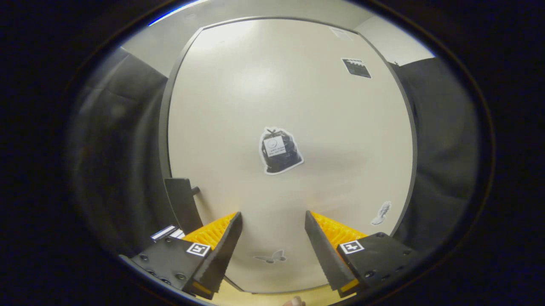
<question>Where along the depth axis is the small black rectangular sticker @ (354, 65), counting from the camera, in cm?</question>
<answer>13.1</answer>
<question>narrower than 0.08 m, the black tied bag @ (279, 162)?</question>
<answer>yes</answer>
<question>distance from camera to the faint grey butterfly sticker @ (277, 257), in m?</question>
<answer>0.146</answer>
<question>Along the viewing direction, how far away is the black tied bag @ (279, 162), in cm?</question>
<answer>13.9</answer>
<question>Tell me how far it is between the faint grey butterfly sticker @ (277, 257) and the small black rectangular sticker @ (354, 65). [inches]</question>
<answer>13.1</answer>
